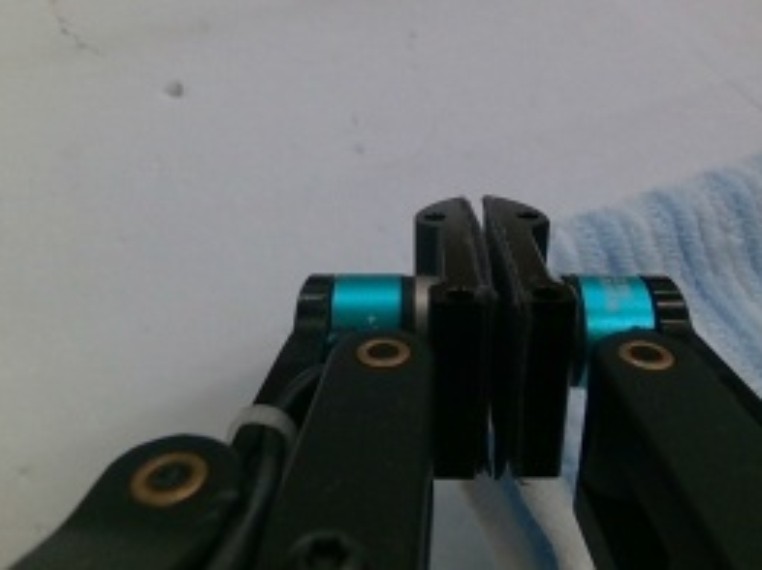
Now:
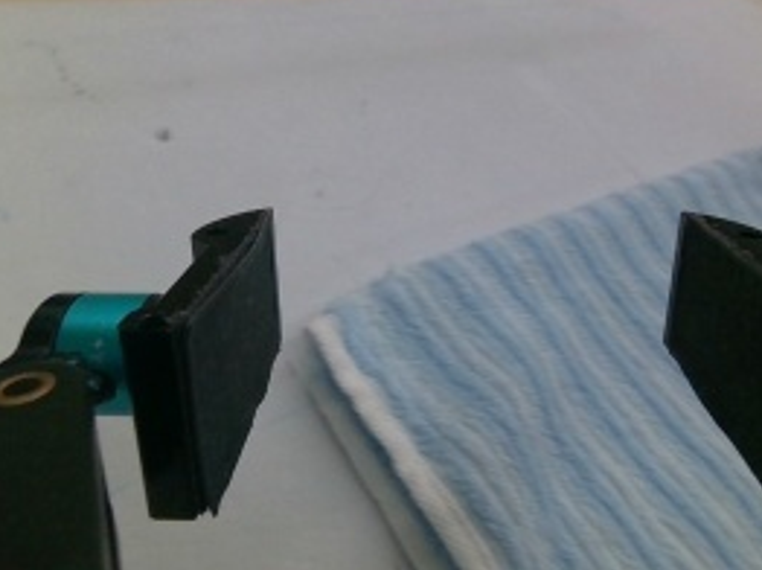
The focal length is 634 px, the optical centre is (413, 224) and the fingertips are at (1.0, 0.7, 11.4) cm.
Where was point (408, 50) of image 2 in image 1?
out of view
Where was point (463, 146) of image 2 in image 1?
[535, 80]
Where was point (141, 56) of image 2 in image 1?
out of view
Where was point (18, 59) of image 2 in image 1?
[15, 12]
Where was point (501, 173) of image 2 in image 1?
[583, 110]
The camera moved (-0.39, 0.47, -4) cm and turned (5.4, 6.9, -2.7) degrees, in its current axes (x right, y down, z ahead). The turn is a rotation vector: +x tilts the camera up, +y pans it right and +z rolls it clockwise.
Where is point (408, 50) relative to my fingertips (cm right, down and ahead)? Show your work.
In image 1: out of view, so can't triangulate
Depth ≈ 31.2 cm
Right of the camera = (x − centre x) × depth / focal length = (408 − 413) × 31.2 / 634 = -0.2 cm
Down from the camera = (y − centre y) × depth / focal length = (50 − 224) × 31.2 / 634 = -8.6 cm
Offset = (right, down, depth) − fingertips = (-0.2, -8.6, 31.2) − (1.0, 0.7, 11.4) = (-1.2, -9.3, 19.8) cm
Would the fingertips close on that exact spot? no
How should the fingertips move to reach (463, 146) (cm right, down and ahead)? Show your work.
In image 1: (535, 80)
Lens distortion: small
With the camera's turn undone = (535, 80) rotated by (-5.4, -6.9, 2.7) degrees = (461, 147)
Parallax in x = 461 − 463 = -2 px, too small to triangulate
Depth ≈ 26.7 cm
Right of the camera = (x − centre x) × depth / focal length = (463 − 413) × 26.7 / 634 = 2.1 cm
Down from the camera = (y − centre y) × depth / focal length = (146 − 224) × 26.7 / 634 = -3.3 cm
Offset = (right, down, depth) − fingertips = (2.1, -3.3, 26.7) − (1.0, 0.7, 11.4) = (1.1, -4.0, 15.3) cm
Would the fingertips close on that exact spot? no
